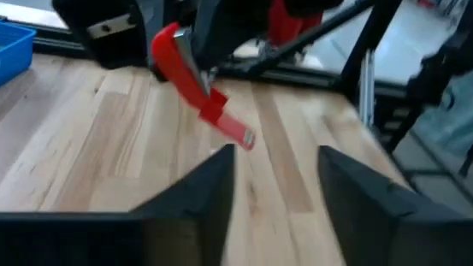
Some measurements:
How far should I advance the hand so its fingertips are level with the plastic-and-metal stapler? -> approx. 31 millimetres
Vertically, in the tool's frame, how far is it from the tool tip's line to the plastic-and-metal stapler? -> up: 23 millimetres
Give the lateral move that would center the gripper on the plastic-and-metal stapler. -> left: 36 millimetres
